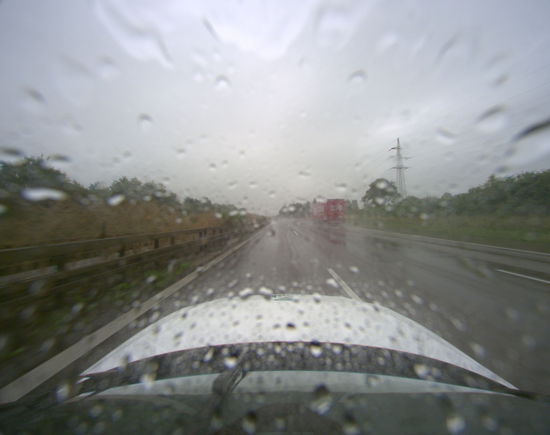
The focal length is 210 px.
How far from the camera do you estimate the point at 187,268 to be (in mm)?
6382

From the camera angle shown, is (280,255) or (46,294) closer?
(46,294)

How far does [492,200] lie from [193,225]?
28.1 metres

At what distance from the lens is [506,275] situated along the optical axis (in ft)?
16.5

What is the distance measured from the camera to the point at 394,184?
71890 millimetres

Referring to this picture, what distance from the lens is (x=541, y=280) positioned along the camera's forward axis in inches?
183

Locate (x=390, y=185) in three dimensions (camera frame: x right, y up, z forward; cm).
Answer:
(3968, 1067, 7296)

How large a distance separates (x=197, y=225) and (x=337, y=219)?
73.3 feet

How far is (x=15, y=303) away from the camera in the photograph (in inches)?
100

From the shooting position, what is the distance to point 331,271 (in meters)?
5.62

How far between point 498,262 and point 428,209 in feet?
76.9

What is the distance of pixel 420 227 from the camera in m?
21.6

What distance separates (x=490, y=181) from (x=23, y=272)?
30.4 m

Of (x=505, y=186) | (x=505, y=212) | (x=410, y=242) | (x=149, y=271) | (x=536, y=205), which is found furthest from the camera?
(x=505, y=186)

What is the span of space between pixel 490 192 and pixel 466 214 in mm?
2923

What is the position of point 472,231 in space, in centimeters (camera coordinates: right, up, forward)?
(1422, -111, 1509)

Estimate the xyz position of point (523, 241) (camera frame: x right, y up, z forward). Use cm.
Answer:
(1395, -143, 1174)

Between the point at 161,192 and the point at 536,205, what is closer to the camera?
the point at 536,205

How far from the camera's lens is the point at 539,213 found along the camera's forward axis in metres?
15.0

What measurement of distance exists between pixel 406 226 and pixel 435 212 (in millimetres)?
5290

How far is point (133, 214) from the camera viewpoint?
20.2ft

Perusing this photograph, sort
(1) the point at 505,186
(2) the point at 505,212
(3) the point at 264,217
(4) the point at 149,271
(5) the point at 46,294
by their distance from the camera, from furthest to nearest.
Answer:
(3) the point at 264,217, (1) the point at 505,186, (2) the point at 505,212, (4) the point at 149,271, (5) the point at 46,294

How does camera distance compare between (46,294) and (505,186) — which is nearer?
(46,294)
